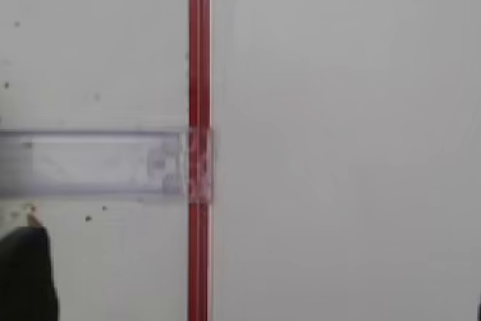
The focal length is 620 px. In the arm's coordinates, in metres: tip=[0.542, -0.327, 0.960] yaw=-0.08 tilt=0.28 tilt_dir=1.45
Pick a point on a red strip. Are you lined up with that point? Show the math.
Red strip: pixel (198, 73)
Where the gripper would land: (261, 132)
Gap right in the picture: about -0.031 m
Gap up in the picture: about 0.030 m
Picture right, in the arm's axes = (cos(yaw), sin(yaw)) = (cos(-0.08), sin(-0.08)) = (0.997, -0.080)
Picture up, in the arm's axes = (-sin(yaw), cos(yaw)) = (0.080, 0.997)
Move = gap right * picture right + gap up * picture up = -0.031 * (0.997, -0.080) + 0.030 * (0.080, 0.997) = (-0.029, 0.032) m
Target = tip + move = (0.542, -0.327) + (-0.029, 0.032) = (0.513, -0.295) m
Distance to move = sqrt((-0.029)^2 + 0.032^2) = 0.043 m
Lined up (within 0.02 m)? 0.043 >= 0.02, so no
